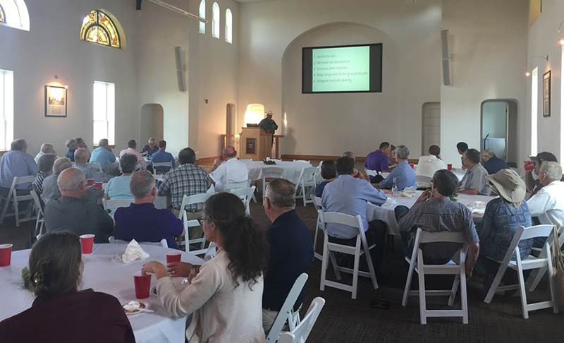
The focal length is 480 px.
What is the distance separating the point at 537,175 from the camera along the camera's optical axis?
5297mm

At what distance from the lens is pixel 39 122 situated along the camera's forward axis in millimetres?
10531

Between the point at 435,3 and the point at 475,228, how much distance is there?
1131cm

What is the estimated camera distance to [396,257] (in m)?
5.40

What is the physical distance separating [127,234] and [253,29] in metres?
13.4

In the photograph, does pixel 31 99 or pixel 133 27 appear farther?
pixel 133 27

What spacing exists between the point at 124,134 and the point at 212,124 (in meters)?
2.73

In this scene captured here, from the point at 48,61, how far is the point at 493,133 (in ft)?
37.0

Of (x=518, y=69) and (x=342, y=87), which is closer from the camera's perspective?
(x=518, y=69)

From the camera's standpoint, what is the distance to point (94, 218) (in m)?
3.20

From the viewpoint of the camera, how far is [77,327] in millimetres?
1424

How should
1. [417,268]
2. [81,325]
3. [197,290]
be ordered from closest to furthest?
[81,325], [197,290], [417,268]

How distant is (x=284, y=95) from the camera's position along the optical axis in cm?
1578

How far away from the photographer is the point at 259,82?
15664 millimetres

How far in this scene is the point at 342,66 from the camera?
49.4 ft

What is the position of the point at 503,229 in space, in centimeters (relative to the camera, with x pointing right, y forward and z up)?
(176, 381, -46)

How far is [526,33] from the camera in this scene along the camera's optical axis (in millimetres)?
11023

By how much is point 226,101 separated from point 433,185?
12.3 metres

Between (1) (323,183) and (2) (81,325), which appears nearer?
(2) (81,325)

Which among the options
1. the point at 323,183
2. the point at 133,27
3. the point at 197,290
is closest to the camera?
the point at 197,290

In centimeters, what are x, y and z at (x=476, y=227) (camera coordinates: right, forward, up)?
(170, 417, -49)

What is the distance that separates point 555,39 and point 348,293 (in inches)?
212

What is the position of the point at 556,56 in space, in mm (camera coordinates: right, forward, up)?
(4031, 7020, 1682)
